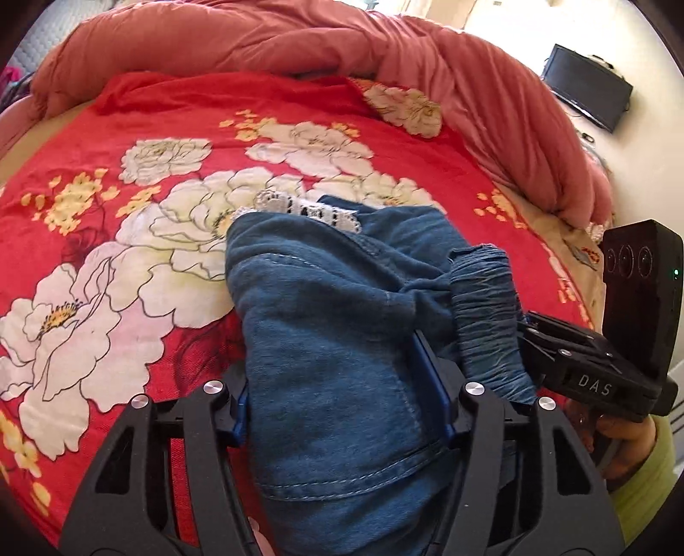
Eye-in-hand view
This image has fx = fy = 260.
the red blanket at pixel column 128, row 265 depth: 13.0 cm
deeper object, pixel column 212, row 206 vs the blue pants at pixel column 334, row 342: pixel column 212, row 206
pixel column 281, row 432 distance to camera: 7.6 cm
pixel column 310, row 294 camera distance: 10.7 cm
